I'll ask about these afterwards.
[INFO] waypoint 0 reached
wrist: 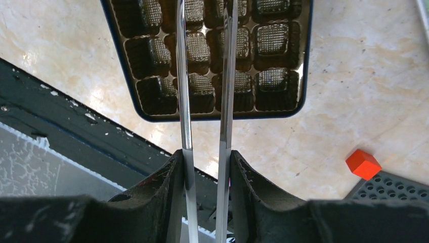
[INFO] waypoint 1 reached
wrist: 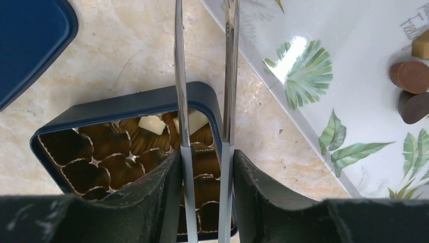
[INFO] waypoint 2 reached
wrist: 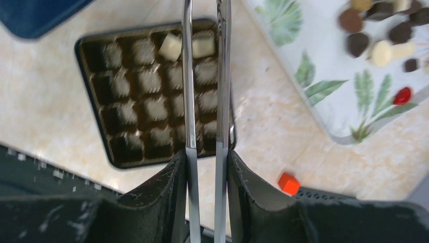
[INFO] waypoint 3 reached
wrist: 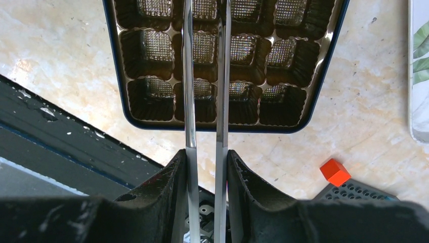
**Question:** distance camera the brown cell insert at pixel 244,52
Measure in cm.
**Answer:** ~22.2cm

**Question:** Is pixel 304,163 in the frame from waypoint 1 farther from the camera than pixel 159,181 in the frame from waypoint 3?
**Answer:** Yes

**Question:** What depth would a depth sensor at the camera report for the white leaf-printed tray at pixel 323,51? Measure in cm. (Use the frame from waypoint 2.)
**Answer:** ~32.8cm

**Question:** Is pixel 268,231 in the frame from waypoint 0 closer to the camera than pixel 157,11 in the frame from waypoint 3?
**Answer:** Yes

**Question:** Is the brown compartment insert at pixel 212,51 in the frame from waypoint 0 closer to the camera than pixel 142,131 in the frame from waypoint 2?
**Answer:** Yes

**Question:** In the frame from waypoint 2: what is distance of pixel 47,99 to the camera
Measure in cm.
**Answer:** ~33.2cm

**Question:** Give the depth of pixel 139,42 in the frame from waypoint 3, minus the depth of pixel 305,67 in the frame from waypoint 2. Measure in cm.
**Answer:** -11.7cm

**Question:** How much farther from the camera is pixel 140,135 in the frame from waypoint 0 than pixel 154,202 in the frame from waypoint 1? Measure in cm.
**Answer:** 27.0cm

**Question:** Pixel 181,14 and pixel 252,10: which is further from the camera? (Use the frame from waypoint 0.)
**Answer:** Pixel 252,10

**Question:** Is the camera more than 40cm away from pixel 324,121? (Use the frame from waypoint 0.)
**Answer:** No

